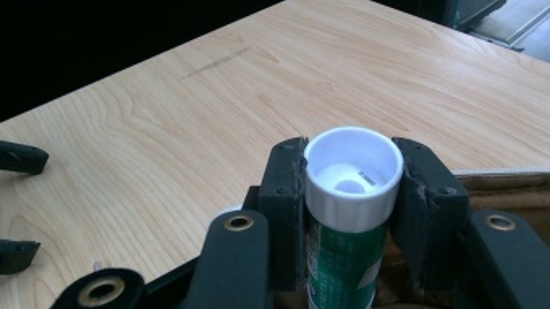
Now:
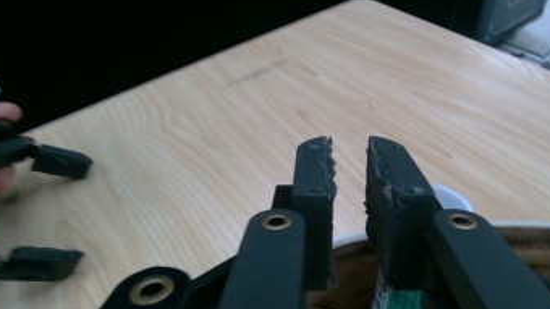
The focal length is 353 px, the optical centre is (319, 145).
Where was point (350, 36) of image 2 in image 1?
[311, 22]
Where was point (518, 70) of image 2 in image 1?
[472, 47]
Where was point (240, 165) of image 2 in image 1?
[201, 151]
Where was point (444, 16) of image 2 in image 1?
[411, 6]
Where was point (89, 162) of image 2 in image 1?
[46, 156]
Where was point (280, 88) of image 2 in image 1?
[242, 75]
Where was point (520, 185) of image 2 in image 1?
[473, 153]
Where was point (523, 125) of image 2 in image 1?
[476, 98]
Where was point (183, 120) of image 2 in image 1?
[143, 111]
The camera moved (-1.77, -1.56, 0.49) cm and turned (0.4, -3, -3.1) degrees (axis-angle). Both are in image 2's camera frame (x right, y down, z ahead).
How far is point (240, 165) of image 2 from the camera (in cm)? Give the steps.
Same point in image 1: (201, 151)
Lens distortion: small
Corrected for the turn = (201, 151) rotated by (-0.4, 3, 3.1) degrees = (221, 148)
Shift in x = 221 - 240 = -19 px
Pixels from centre = 221 - 319 = -98 px
Depth = (focal length × move right - pixels from centre × move ahead) / shift = (353 × (-1.77) - (-98) × 0.49) / (-19) = (-624.81 - (-48.02)) / (-19) = -576.79 / (-19) = 30.4 cm
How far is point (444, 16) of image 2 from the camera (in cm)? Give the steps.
Same point in image 1: (411, 6)
Lens distortion: small
Corrected for the turn = (411, 6) rotated by (-0.4, 3, 3.1) degrees = (438, 12)
Shift in x = 438 - 444 = -6 px, too small to triangulate
Estimated depth ≈ 129.5 cm
